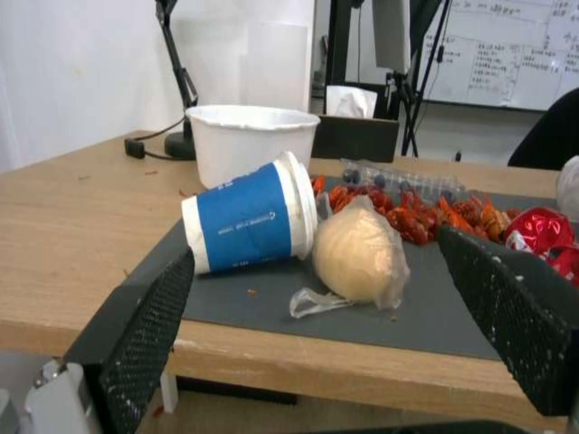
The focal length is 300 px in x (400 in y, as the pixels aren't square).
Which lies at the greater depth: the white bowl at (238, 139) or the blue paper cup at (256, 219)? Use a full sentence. Of the white bowl at (238, 139) and the blue paper cup at (256, 219), the one with the larger depth is the white bowl.
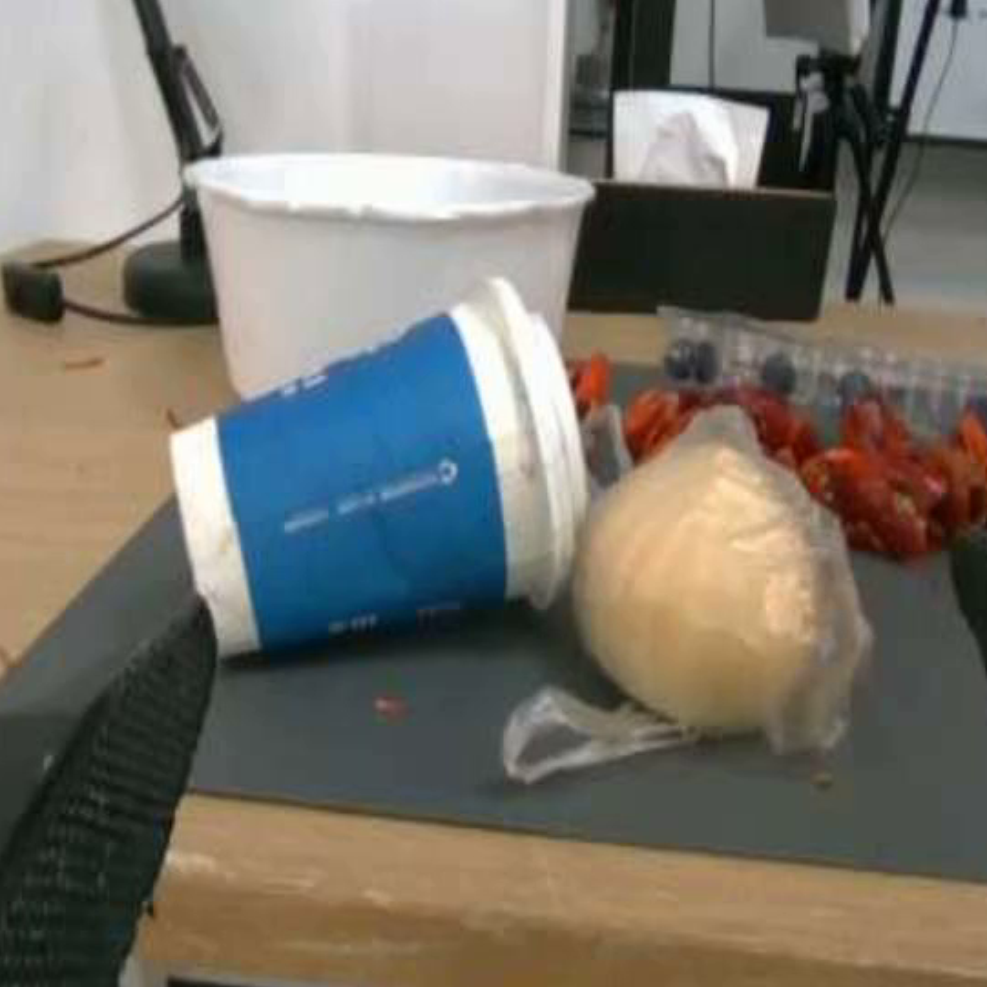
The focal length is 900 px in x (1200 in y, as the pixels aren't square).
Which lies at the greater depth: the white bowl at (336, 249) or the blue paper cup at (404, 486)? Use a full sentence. Of the white bowl at (336, 249) and the blue paper cup at (404, 486), the one with the larger depth is the white bowl.
